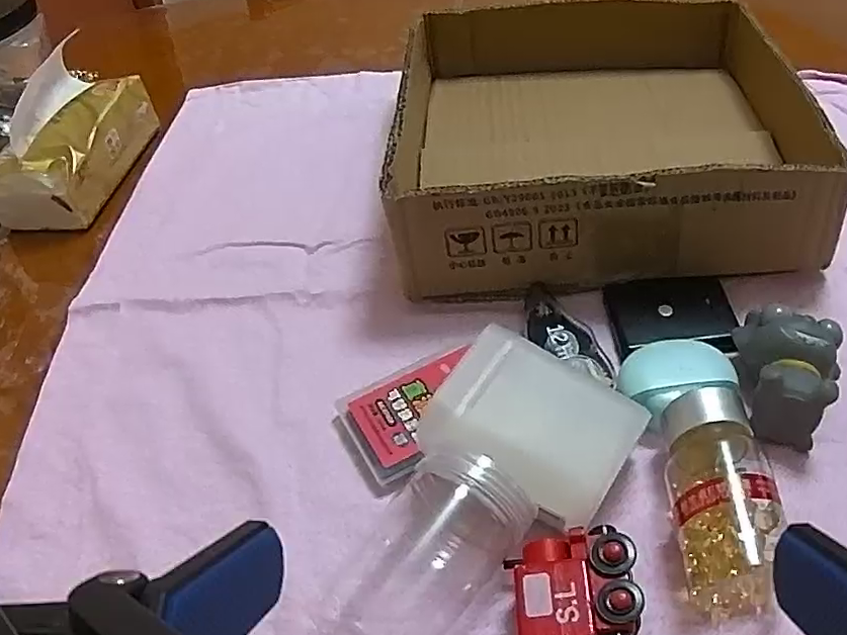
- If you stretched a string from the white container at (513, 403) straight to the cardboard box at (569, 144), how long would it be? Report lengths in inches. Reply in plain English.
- Straight-line distance, the white container at (513, 403) to the cardboard box at (569, 144): 9.8 in.
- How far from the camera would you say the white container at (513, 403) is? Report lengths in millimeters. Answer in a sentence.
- The range from the camera to the white container at (513, 403) is 313 mm.
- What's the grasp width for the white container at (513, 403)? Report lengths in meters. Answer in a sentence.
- The span of the white container at (513, 403) from edge to edge is 0.055 m.
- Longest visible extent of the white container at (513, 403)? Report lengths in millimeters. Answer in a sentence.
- The length of the white container at (513, 403) is about 81 mm.
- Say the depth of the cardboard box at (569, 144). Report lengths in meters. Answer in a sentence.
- The cardboard box at (569, 144) has a depth from the camera of 0.499 m.
